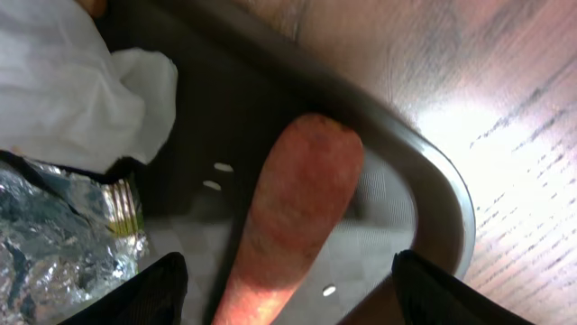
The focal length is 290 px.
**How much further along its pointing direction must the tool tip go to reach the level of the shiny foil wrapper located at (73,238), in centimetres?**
Something like 2.1 centimetres.

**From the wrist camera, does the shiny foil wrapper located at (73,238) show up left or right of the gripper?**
Left!

